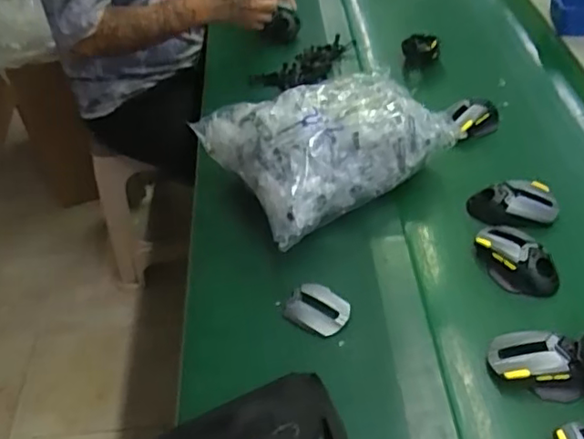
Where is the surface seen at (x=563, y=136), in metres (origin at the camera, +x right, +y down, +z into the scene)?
(0.420, -0.128, 0.917)

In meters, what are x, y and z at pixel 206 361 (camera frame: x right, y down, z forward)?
(-0.101, 0.169, 0.715)

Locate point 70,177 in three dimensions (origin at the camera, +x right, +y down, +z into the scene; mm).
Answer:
(-683, -129, 1876)

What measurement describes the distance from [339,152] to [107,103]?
0.66 meters

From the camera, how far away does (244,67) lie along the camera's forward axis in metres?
1.17

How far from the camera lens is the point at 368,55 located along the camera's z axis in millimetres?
1154

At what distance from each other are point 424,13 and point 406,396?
3.526ft

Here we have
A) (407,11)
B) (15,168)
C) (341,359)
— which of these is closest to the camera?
(341,359)

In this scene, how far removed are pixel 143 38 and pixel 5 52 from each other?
1.697 ft

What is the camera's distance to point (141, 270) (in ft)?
5.36

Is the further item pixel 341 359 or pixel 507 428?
pixel 341 359

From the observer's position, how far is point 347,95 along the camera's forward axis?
2.845 feet

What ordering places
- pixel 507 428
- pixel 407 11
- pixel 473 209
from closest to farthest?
pixel 507 428 < pixel 473 209 < pixel 407 11

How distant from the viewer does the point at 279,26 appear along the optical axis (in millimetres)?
1160

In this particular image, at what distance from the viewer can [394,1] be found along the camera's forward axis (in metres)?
1.46

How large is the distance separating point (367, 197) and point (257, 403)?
0.34m

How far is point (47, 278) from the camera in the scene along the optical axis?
171.3 centimetres

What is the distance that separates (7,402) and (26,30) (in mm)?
919

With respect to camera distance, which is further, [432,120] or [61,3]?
[61,3]

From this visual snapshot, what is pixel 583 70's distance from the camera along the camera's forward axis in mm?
1086

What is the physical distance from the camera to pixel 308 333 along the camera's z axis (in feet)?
2.39

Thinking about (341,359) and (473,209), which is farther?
(473,209)

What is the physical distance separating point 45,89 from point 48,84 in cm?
3.2
